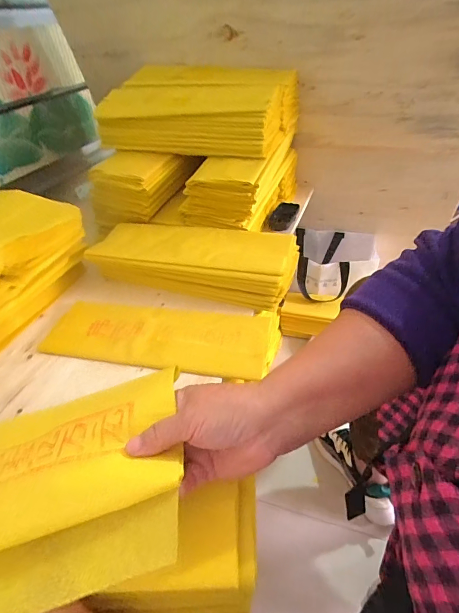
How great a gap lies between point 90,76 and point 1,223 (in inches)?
26.39

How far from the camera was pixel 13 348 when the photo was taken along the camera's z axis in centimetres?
63.2

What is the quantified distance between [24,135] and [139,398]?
0.909m

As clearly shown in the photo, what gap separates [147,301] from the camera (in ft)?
2.298

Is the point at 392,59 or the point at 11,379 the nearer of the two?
the point at 11,379

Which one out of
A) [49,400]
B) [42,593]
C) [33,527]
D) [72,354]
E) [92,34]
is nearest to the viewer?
[42,593]

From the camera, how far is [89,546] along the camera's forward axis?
0.798 feet

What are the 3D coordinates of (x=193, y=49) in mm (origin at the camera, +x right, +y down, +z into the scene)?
(-85, -609, 884)

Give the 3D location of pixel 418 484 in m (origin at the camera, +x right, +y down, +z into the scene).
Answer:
(0.109, 0.103, 0.216)

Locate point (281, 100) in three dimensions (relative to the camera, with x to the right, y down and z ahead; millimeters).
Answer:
(105, -419, 757)

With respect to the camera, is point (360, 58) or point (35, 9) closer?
point (360, 58)

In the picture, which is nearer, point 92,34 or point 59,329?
point 59,329

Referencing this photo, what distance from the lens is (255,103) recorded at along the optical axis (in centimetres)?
65.4

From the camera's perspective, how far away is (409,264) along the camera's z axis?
0.311 metres

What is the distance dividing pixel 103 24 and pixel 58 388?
2.916ft

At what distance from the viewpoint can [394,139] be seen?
34.67 inches

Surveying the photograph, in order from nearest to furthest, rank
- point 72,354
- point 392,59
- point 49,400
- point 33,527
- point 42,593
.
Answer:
1. point 42,593
2. point 33,527
3. point 49,400
4. point 72,354
5. point 392,59

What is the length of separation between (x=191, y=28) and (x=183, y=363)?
0.778 metres

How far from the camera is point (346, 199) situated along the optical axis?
105.9cm

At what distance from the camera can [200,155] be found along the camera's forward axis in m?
0.765

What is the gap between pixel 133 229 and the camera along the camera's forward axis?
2.420 feet

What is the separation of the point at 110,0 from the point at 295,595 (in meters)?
1.290

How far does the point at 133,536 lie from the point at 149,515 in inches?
0.57
